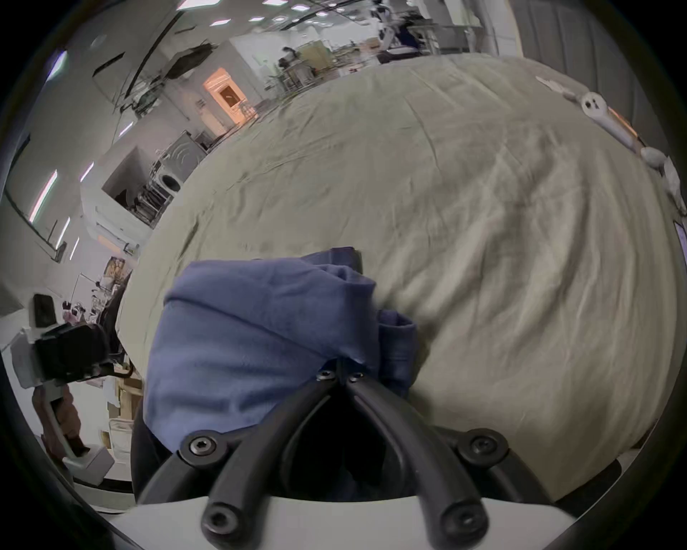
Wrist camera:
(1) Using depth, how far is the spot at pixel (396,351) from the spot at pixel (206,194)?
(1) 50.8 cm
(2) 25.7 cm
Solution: 1
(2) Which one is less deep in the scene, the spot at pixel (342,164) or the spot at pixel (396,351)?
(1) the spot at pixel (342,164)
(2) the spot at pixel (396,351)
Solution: 2
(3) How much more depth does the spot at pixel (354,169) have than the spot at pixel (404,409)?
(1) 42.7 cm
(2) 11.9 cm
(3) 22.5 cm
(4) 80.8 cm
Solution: 2
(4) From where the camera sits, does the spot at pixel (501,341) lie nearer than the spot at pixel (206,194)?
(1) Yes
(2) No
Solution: 1
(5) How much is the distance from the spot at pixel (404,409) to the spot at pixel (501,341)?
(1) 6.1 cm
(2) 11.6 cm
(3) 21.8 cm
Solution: 1
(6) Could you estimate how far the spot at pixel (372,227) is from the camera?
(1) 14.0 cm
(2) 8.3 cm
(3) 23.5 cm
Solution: 1
